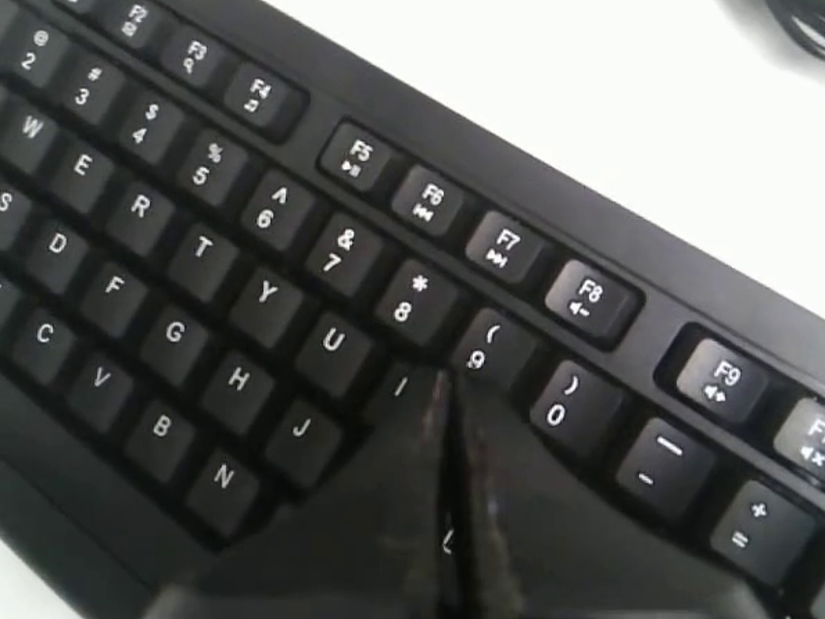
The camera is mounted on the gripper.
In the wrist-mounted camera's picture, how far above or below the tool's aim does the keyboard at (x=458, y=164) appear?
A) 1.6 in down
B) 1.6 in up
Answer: B
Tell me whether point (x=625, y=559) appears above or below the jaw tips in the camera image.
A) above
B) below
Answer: B
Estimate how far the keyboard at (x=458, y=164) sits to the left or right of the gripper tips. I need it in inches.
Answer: 0.1 in right.
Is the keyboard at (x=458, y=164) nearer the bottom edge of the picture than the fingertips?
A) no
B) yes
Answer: A
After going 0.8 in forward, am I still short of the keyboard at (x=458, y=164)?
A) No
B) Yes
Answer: B
